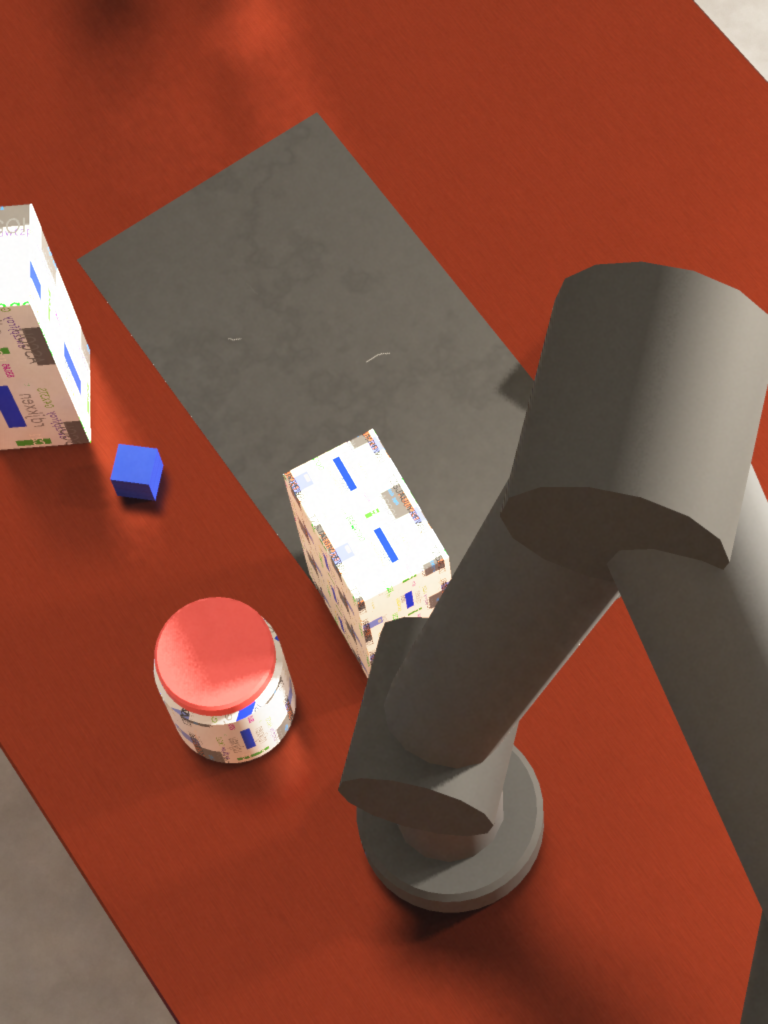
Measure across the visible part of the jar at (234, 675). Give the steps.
True size ≈ 8.0 cm
Edges: (165, 703), (283, 656)
Apparent size = √((283 - 165)² + (703 - 656)²) = 127 px
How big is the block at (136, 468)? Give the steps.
True size ≈ 3.6 cm
Edges: (133, 497), (139, 447)
Apparent size = √((139 - 133)² + (497 - 447)²) = 50 px
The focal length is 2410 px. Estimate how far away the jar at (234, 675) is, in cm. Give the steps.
Depth = focal length × true size / apparent size = 2410 × 8.0 / 127 = 151.8 cm
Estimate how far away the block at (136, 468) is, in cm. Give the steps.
Depth = focal length × true size / apparent size = 2410 × 3.6 / 50 = 173.5 cm
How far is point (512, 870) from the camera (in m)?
1.511
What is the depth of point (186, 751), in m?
1.593
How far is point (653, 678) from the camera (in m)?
1.590
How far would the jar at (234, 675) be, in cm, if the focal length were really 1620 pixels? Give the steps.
Depth = focal length × true size / apparent size = 1620 × 8.0 / 127 = 102.0 cm
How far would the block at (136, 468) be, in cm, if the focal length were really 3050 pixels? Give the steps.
Depth = focal length × true size / apparent size = 3050 × 3.6 / 50 = 219.6 cm
